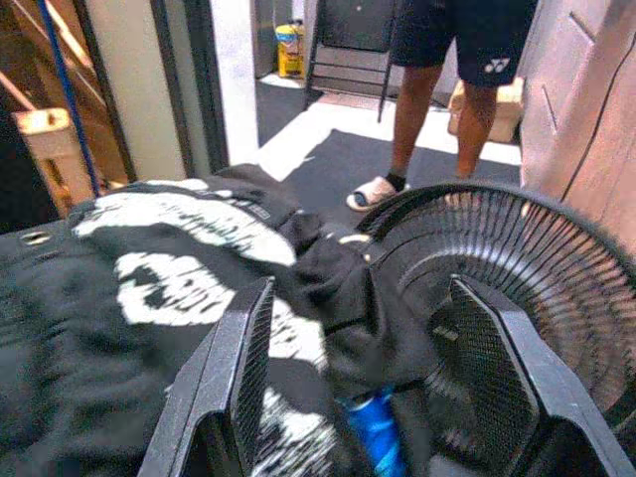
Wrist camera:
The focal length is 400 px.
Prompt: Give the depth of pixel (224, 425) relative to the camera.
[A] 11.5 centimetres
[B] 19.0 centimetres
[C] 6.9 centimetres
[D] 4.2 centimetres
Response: C

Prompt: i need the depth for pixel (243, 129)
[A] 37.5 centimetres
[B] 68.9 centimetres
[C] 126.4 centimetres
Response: C

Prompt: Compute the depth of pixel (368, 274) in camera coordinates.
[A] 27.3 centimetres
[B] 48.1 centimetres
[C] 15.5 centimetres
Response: A

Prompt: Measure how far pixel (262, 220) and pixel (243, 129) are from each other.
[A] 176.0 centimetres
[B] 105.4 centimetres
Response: B

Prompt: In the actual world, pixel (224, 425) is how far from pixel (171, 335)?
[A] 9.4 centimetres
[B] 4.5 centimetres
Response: A

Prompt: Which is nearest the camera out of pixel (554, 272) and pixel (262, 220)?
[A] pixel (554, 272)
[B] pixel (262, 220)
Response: B

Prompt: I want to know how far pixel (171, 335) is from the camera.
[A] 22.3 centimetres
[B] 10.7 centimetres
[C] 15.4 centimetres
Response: C

